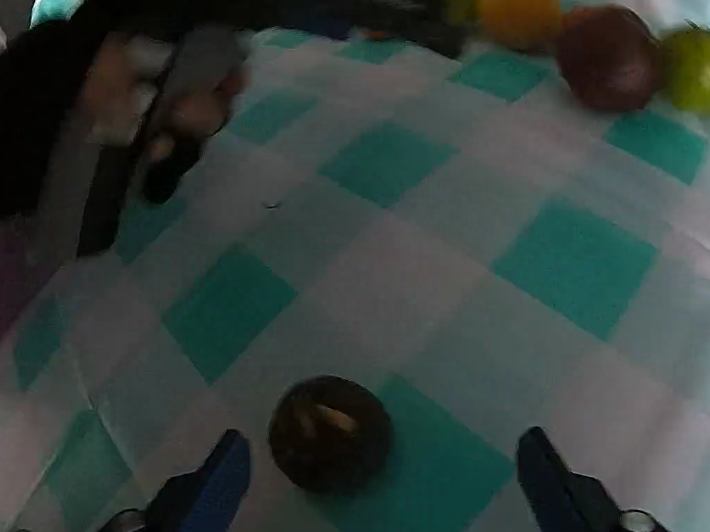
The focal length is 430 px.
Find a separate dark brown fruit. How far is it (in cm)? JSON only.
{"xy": [332, 434], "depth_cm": 13.0}
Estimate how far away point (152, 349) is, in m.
0.195
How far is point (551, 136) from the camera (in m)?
0.215
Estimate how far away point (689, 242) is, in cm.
16.3
